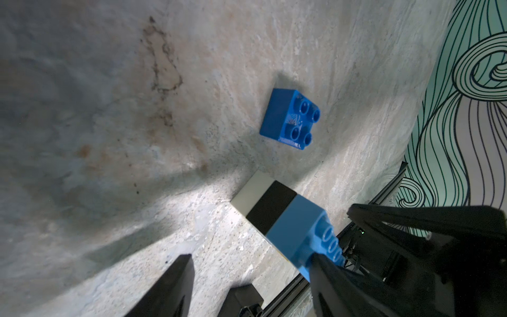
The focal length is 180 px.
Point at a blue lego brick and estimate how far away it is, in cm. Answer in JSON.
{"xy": [293, 113], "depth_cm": 11.6}
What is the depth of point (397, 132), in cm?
34.5
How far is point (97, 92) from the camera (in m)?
0.070
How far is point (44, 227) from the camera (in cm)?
7.2
